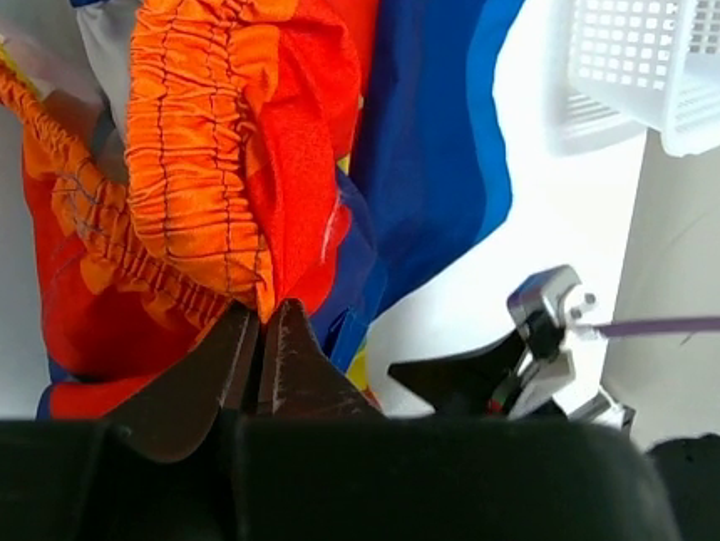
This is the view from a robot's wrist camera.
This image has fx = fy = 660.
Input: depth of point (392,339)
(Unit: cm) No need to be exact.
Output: 51
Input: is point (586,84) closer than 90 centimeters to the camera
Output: yes
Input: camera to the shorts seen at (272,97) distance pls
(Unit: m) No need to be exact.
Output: 0.14
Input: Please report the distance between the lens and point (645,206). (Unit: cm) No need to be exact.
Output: 77
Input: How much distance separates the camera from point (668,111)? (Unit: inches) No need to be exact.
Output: 19
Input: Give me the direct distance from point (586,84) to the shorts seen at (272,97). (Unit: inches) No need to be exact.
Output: 18
